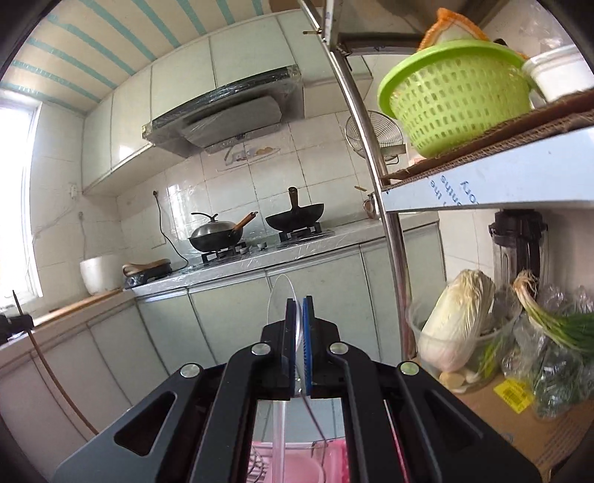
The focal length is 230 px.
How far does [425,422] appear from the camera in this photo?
0.134 ft

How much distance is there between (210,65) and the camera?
0.990m

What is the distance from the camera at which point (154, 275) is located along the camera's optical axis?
108.5cm

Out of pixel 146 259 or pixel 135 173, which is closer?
pixel 135 173

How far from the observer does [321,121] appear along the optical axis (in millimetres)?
1401

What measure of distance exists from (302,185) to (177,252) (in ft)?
3.276

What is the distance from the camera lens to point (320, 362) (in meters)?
0.074

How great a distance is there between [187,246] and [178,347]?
0.767 m

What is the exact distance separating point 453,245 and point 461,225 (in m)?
0.118

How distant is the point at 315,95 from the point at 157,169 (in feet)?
4.046

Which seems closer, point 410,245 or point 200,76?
point 410,245

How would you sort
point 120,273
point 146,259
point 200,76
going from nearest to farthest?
1. point 200,76
2. point 120,273
3. point 146,259

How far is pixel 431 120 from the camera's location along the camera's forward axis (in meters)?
0.162

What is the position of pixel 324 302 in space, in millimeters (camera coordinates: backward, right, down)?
(-937, 112, 242)

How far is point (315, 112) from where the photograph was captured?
1328 mm

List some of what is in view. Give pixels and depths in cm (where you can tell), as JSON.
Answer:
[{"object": "pink holder", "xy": [297, 464]}, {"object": "clear plastic spoon", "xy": [280, 297]}, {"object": "green basket", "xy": [456, 100], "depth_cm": 12.9}]

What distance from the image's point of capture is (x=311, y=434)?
74.9 cm

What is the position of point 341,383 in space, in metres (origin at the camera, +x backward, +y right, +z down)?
(-0.065, 0.015, 0.046)
